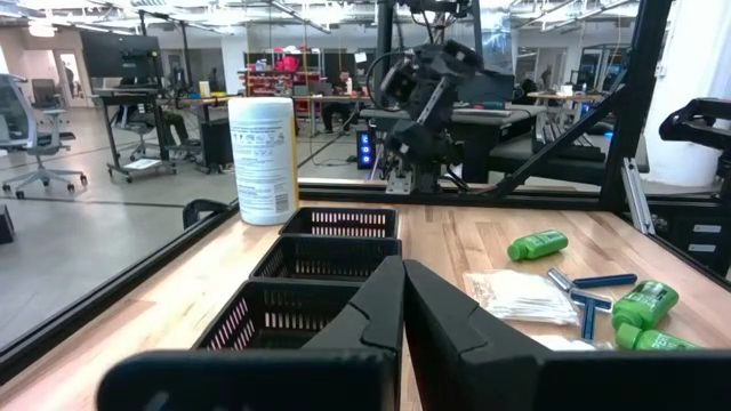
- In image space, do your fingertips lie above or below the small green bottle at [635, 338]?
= above
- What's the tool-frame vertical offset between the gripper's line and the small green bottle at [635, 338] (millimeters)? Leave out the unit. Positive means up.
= -172
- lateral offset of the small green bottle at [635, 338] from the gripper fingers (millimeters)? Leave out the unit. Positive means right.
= 237
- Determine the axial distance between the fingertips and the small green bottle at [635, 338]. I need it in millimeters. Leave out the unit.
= 182
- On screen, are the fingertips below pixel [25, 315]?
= no
